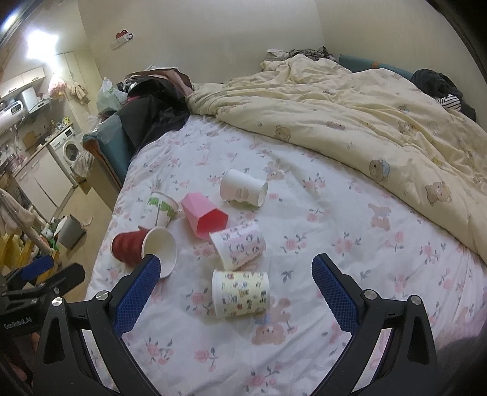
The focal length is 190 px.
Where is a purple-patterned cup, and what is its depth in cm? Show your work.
Location: (240, 245)
Edges: (217, 254), (261, 234)
Size in the image = √((261 − 217)² + (254 − 234)²) = 48 px
True size ≈ 7.1 cm
Depth = focal length × true size / size in the image = 190 × 7.1 / 48 = 28.1 cm
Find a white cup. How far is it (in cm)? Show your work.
Location: (243, 190)
Edges: (240, 203), (246, 173)
Size in the image = √((246 − 240)² + (203 − 173)²) = 31 px
True size ≈ 6.0 cm
Depth = focal length × true size / size in the image = 190 × 6.0 / 31 = 36.8 cm
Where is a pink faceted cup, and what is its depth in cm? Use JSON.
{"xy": [204, 217], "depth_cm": 31.5}
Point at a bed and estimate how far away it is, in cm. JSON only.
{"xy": [350, 213], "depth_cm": 30.3}
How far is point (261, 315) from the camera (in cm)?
22.8
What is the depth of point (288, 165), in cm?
43.9
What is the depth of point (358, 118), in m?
0.427
